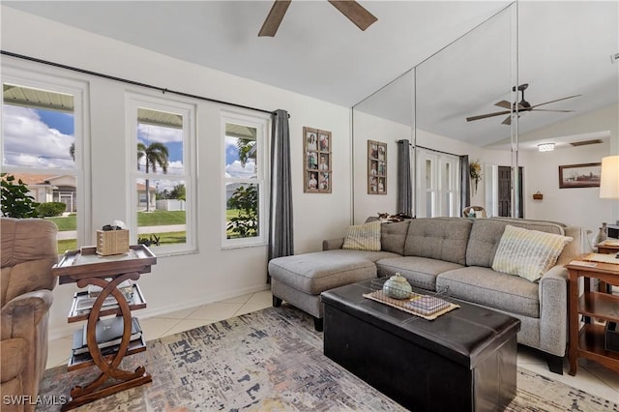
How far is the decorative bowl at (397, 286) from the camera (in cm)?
182.2
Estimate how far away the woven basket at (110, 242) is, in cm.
184.4
